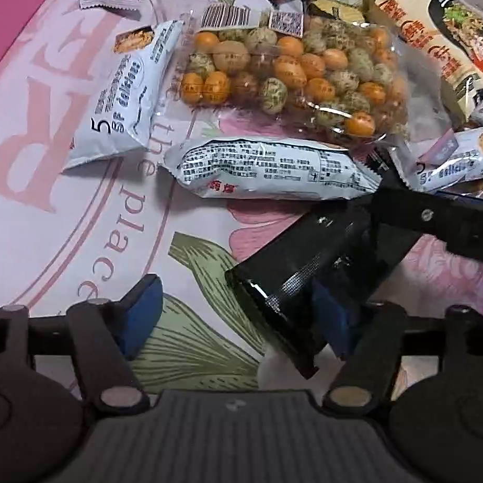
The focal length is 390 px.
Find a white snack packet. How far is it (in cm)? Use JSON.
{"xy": [215, 165], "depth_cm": 16.3}
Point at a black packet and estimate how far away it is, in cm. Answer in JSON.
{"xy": [334, 245], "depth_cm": 17.6}
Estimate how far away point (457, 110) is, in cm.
25.9
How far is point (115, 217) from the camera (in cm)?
17.3
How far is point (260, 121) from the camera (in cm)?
21.7
